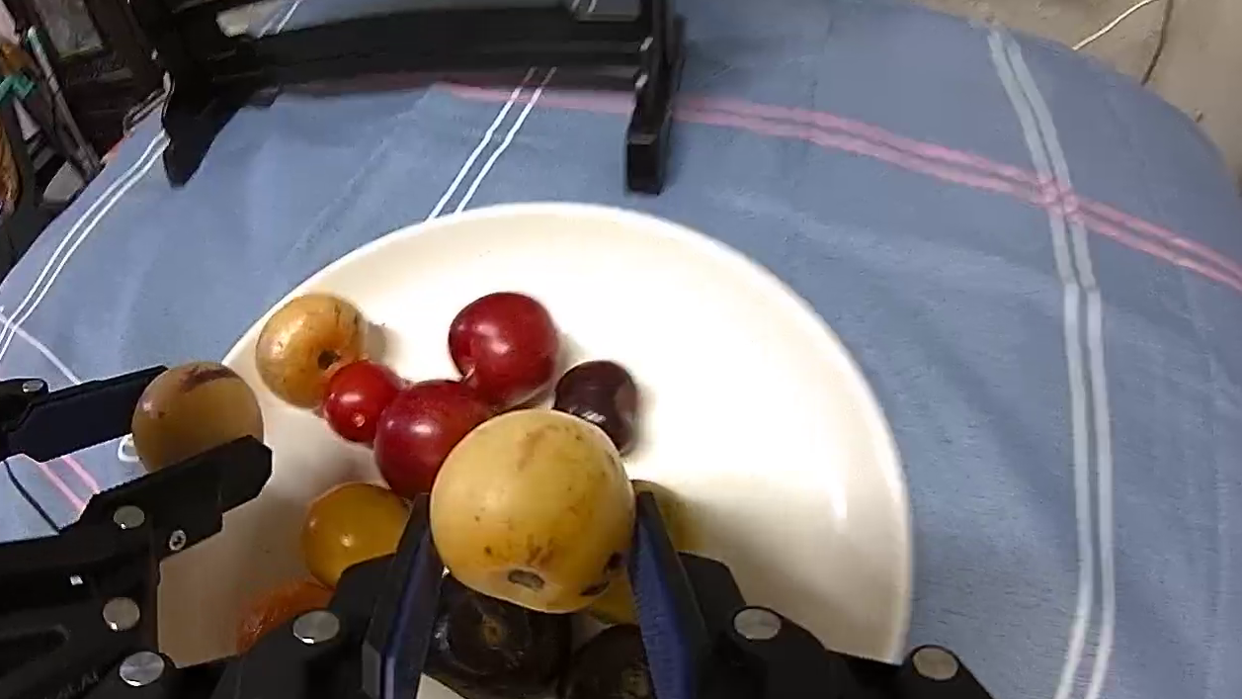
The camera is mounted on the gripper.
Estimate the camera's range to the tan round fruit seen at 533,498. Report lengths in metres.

approx. 0.10 metres

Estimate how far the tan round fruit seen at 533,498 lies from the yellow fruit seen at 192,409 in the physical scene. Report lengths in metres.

approx. 0.10 metres

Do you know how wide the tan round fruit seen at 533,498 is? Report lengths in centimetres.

approx. 4 centimetres

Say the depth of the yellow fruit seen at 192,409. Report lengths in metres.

approx. 0.14 metres

